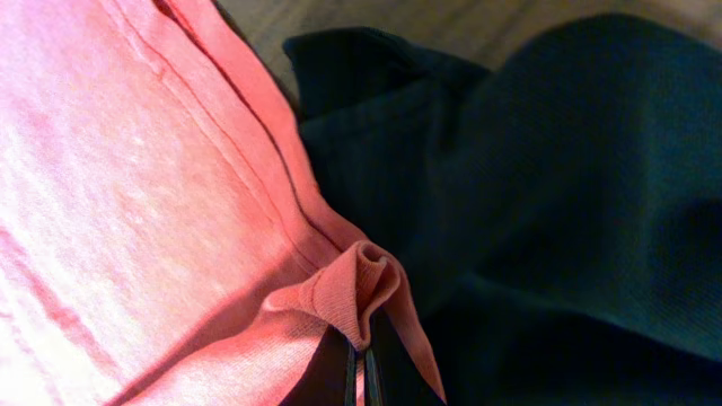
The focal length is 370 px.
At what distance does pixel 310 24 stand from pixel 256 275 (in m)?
0.086

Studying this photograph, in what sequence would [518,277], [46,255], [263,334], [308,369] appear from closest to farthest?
[308,369] < [518,277] < [263,334] < [46,255]

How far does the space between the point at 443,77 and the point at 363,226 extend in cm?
4.8

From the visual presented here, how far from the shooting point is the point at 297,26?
0.113 meters

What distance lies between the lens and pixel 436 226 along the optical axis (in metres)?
0.096

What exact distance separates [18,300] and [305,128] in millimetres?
161

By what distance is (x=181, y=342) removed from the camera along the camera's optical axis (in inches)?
5.67

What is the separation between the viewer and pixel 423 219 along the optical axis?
100 millimetres

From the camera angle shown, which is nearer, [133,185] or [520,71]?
[520,71]

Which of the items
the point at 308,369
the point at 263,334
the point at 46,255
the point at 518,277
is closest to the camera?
the point at 308,369

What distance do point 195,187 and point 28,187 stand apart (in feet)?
0.268

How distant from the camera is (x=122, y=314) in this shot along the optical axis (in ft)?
0.490

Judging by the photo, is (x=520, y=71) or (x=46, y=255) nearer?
(x=520, y=71)

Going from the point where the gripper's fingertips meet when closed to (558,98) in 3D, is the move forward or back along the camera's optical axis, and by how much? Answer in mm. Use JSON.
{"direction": "back", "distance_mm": 21}

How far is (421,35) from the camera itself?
10.5 centimetres

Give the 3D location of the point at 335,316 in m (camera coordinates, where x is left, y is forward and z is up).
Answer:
(0.005, 0.084, -0.026)

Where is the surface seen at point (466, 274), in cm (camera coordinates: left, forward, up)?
(-2.8, 9.4, -1.9)

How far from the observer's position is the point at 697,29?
89mm

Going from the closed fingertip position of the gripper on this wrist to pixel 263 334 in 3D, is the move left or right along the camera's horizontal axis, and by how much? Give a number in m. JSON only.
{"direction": "left", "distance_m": 0.032}

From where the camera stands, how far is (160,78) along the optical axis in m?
0.128

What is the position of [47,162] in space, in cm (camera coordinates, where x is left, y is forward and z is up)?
(12.5, 14.7, 1.6)

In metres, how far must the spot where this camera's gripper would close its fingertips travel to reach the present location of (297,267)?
0.039

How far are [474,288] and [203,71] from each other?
0.359 ft

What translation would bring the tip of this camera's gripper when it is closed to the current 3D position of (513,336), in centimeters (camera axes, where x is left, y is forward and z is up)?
(-4.3, 0.5, -0.2)

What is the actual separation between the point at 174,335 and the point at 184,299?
17 mm

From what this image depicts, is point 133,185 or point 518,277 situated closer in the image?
point 518,277

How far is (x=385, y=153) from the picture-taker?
4.13 inches
